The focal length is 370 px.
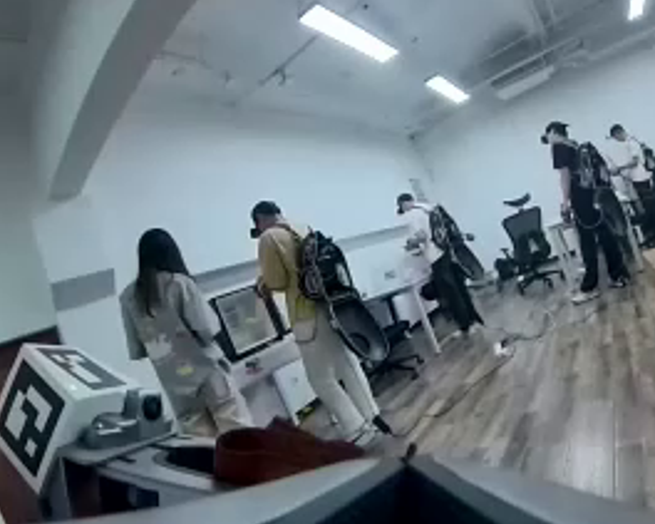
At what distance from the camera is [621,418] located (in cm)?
126.1

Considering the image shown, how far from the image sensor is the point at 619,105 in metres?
4.006

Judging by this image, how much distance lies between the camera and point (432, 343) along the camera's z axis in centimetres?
368.0

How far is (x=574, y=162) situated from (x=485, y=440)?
2554 millimetres

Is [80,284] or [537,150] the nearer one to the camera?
[80,284]

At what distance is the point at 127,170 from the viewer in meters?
2.747

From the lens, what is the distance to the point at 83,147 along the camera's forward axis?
6.096ft

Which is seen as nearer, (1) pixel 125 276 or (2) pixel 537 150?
(1) pixel 125 276

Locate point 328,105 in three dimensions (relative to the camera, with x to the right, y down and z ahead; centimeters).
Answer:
(-2.6, -197.0, 459.3)

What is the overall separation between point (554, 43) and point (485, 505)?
599.9cm

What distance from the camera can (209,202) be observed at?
3.172m

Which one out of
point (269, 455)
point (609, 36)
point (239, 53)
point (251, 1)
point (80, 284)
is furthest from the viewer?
point (609, 36)

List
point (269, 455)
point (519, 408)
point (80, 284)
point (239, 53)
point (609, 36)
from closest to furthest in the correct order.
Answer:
point (269, 455), point (519, 408), point (80, 284), point (239, 53), point (609, 36)

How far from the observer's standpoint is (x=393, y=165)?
5.351 m

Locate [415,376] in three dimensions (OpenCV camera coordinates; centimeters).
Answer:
(76.8, 102.8, 319.8)

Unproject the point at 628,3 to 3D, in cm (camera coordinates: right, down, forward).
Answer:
(357.0, -333.5, 319.0)

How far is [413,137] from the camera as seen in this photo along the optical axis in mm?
5862

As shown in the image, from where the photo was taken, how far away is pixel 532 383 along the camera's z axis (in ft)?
6.721

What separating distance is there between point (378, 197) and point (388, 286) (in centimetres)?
135.1

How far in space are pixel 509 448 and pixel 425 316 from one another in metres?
2.247

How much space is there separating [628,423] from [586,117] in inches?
187.60

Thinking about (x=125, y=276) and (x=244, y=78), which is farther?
(x=244, y=78)

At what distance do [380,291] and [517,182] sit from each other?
270.4cm
